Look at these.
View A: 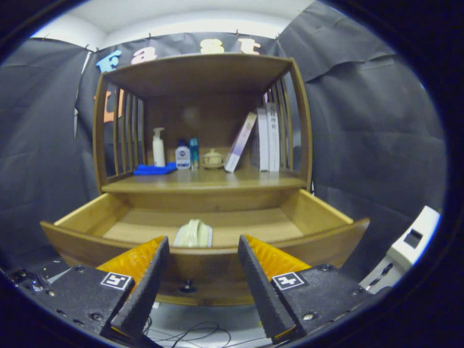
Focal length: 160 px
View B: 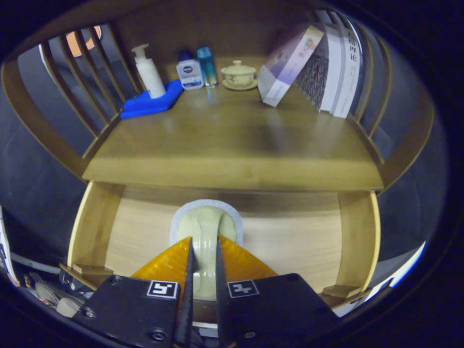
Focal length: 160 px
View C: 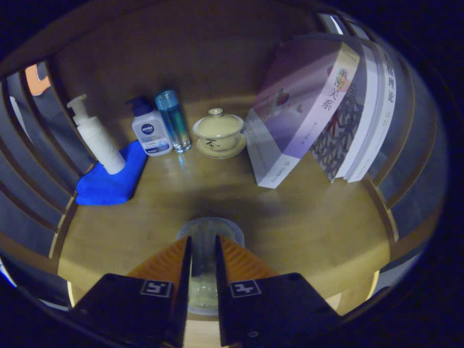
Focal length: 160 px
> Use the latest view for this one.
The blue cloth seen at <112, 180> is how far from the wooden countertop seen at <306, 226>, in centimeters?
The wooden countertop seen at <306, 226> and the blue cloth seen at <112, 180> are 29.8 cm apart.
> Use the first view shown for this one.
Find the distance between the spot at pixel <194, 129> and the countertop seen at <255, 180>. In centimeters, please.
The spot at pixel <194, 129> and the countertop seen at <255, 180> are 39.8 cm apart.
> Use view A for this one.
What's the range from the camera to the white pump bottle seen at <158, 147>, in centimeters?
The white pump bottle seen at <158, 147> appears at a camera distance of 58.1 cm.
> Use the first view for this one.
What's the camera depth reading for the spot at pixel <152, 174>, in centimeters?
Along the camera's viewing axis, the spot at pixel <152, 174> is 52.1 cm out.
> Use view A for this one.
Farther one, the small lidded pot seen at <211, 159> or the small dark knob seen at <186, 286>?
Measured from the camera, the farther of the small lidded pot seen at <211, 159> and the small dark knob seen at <186, 286> is the small lidded pot.
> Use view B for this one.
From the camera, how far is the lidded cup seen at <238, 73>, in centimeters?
The distance between the lens and the lidded cup seen at <238, 73> is 29.1 cm.
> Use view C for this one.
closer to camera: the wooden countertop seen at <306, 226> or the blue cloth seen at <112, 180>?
From the camera's viewpoint, the closer of the wooden countertop seen at <306, 226> and the blue cloth seen at <112, 180> is the wooden countertop.
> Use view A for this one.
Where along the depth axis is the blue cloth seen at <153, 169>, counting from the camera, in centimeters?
The z-distance from the camera to the blue cloth seen at <153, 169> is 53.3 cm.
